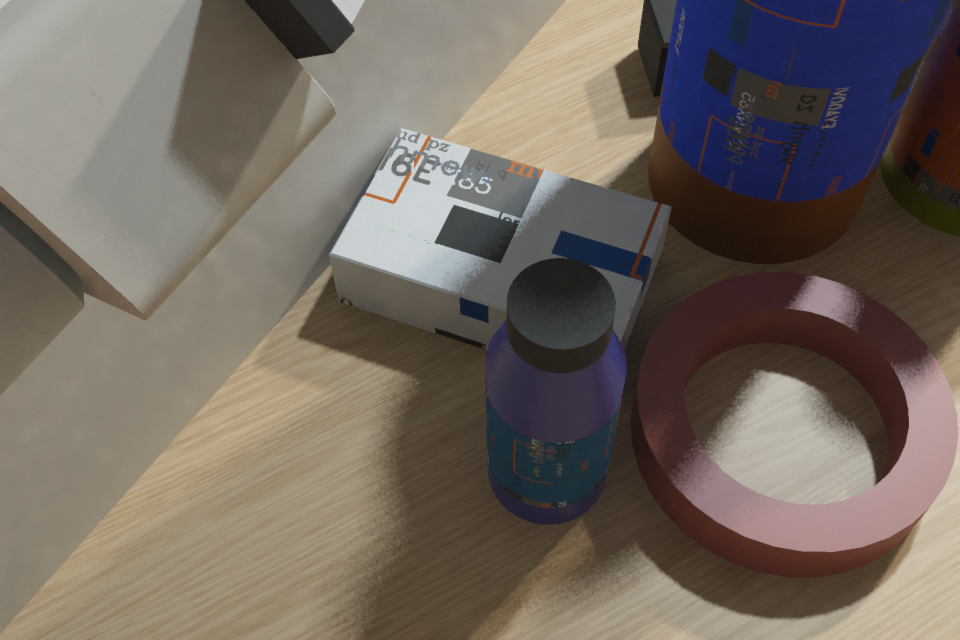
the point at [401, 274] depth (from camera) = 40.7 cm
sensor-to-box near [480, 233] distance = 41.6 cm
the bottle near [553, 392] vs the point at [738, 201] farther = The point at [738, 201]
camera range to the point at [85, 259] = 16.8 cm
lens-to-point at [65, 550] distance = 38.2 cm
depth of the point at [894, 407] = 39.8 cm
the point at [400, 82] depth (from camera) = 42.7 cm
